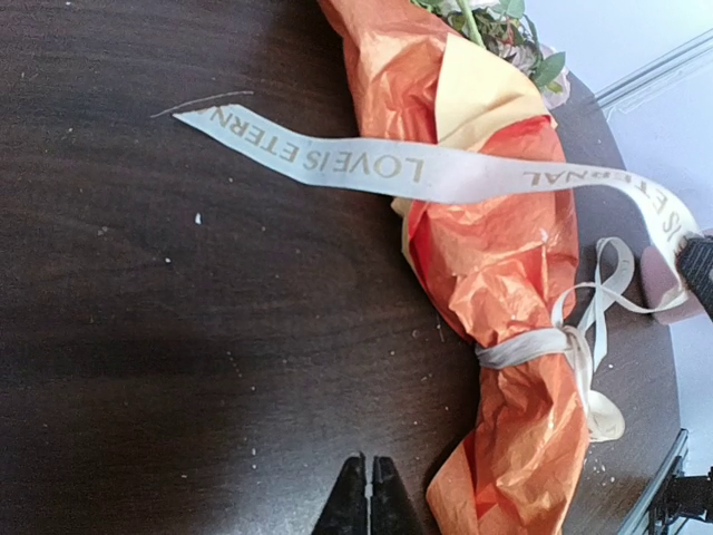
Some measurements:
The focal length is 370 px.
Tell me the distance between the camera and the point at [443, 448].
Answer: 17.7 centimetres
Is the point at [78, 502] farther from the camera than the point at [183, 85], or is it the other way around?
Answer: the point at [183, 85]
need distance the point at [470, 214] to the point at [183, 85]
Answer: 15.1 centimetres
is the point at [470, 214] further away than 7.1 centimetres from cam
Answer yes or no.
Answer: yes
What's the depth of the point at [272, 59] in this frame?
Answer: 18.3 centimetres
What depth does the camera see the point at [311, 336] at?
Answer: 15.5 centimetres
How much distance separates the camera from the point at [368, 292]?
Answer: 17.7 centimetres
